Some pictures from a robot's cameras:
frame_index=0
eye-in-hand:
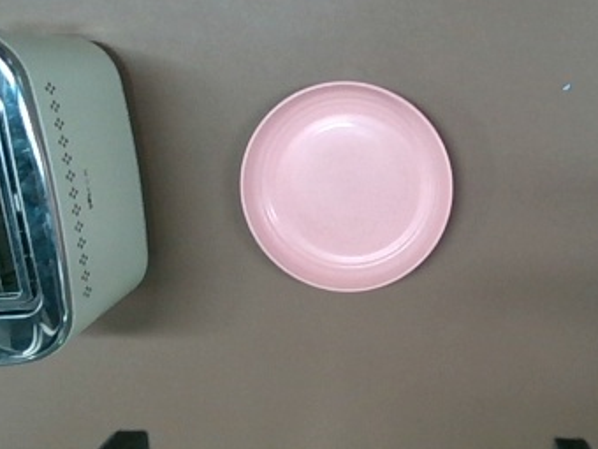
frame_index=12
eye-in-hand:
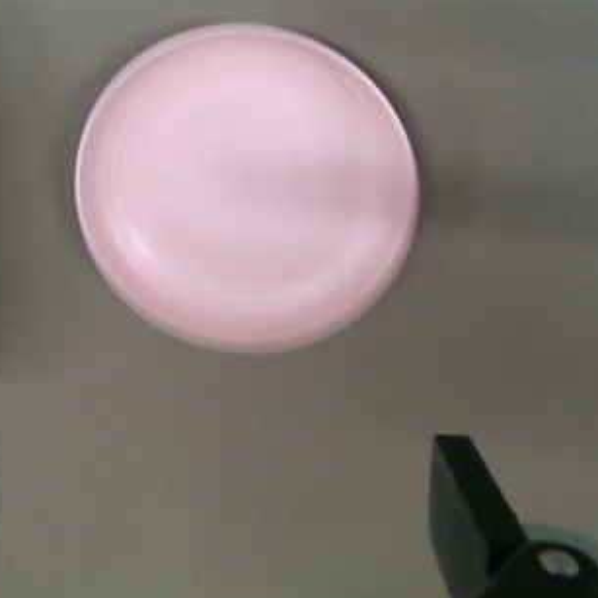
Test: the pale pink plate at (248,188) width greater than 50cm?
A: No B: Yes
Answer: A: No
